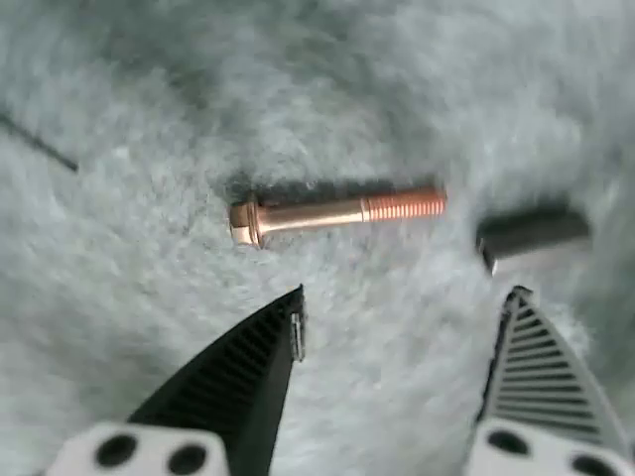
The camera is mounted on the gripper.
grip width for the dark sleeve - 1.9 cm
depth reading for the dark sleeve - 15.2 cm
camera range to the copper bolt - 16.1 cm
